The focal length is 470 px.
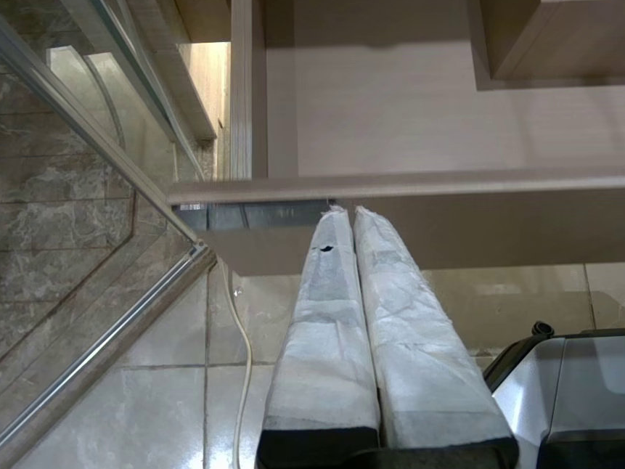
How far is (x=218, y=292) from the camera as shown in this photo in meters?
0.741

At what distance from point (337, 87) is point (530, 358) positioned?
35.0 centimetres

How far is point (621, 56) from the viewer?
18.78 inches

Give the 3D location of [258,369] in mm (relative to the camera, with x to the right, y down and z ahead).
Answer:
(-82, 205, 706)

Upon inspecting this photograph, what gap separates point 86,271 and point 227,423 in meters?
0.320

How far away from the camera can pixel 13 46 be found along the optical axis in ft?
0.954

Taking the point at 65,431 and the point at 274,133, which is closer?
the point at 274,133

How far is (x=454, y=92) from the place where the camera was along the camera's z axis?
52.6cm

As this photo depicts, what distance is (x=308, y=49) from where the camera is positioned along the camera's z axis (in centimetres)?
54.5

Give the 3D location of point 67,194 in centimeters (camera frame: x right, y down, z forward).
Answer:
(-39.9, -6.3, 77.1)

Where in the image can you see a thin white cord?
(247, 372)

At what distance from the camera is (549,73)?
518mm

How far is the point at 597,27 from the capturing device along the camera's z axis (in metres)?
0.439

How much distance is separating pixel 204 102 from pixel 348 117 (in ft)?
0.863

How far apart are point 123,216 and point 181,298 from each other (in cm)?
16.3

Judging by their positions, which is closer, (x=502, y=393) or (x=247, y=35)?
(x=247, y=35)

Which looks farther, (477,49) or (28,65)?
(477,49)

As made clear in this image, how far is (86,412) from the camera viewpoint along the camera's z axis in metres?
0.693
